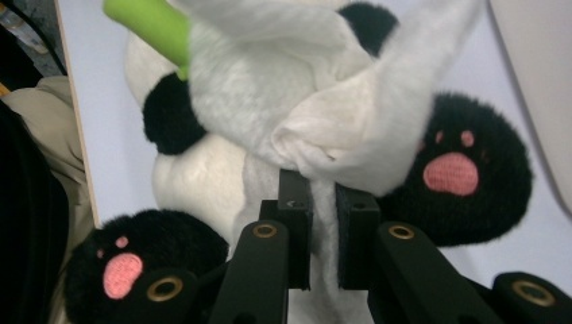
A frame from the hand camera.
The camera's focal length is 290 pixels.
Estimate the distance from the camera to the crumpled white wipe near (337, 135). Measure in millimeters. 91
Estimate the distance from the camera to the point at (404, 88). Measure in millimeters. 84
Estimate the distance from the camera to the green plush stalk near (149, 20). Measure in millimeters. 120
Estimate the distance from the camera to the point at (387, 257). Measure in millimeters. 62
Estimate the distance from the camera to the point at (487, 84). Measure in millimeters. 236
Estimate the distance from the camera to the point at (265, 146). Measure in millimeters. 100
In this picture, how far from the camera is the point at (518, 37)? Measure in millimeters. 224
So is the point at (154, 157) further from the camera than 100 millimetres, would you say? yep
